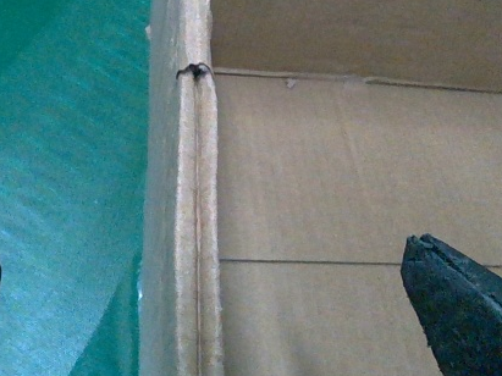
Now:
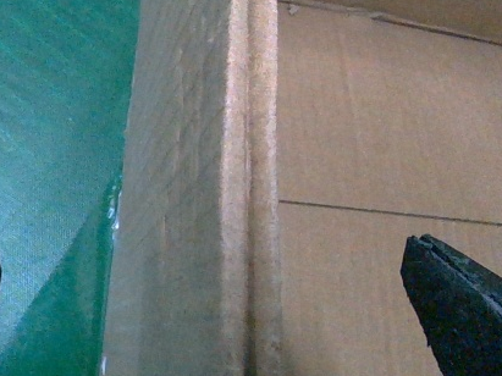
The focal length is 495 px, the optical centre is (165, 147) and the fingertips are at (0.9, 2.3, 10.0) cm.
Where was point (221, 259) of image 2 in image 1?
[175, 296]
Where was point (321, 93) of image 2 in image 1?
[325, 156]
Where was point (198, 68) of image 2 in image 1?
[169, 156]
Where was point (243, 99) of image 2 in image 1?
[192, 178]
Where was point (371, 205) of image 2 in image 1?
[386, 258]
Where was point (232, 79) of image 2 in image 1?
[182, 165]
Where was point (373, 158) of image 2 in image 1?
[382, 212]
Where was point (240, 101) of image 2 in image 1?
[188, 180]
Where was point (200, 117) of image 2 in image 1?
[171, 193]
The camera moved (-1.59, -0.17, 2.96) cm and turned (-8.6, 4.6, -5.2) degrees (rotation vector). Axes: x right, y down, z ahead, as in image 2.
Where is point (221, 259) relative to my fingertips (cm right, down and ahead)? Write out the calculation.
In image 1: (175, 296)
Lens distortion: small
Without the rotation = (175, 296) rotated by (8.6, -4.6, 5.2) degrees = (126, 217)
Parallax in x = 126 − 221 = -95 px
Pixels from centre = 126 − 165 = -39 px
Depth = (focal length × move right − pixels from centre × move ahead) ÷ parallax = (495 × (-1.59) − (-39) × 2.96) ÷ (-95) = (-787.05 − (-115.44)) ÷ (-95) = -671.61 ÷ (-95) = 7.1 cm
Right of the camera = (x − centre x) × depth ÷ focal length = (221 − 165) × 7.1 ÷ 495 = 0.8 cm
Down from the camera = (y − centre y) × depth ÷ focal length = (259 − 147) × 7.1 ÷ 495 = 1.6 cm
Offset = (right, down, depth) − fingertips = (0.8, 1.6, 7.1) − (0.9, 2.3, 10.0) = (-0.1, -0.7, -2.9) cm
Would the fingertips close on that exact spot? no
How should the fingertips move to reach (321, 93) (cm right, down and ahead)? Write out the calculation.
In image 1: (325, 156)
Lens distortion: small
Without the rotation = (325, 156) rotated by (8.6, -4.6, 5.2) degrees = (285, 95)
Parallax in x = 285 − 321 = -36 px
Pixels from centre = 285 − 165 = 120 px
Depth = (focal length × move right − pixels from centre × move ahead) ÷ parallax = (495 × (-1.59) − 120 × 2.96) ÷ (-36) = (-787.05 − 355.2) ÷ (-36) = -1142.25 ÷ (-36) = 31.7 cm
Right of the camera = (x − centre x) × depth ÷ focal length = (321 − 165) × 31.7 ÷ 495 = 10.0 cm
Down from the camera = (y − centre y) × depth ÷ focal length = (93 − 147) × 31.7 ÷ 495 = -3.5 cm
Offset = (right, down, depth) − fingertips = (10.0, -3.5, 31.7) − (0.9, 2.3, 10.0) = (9.1, -5.8, 21.7) cm
Would the fingertips close on that exact spot? no
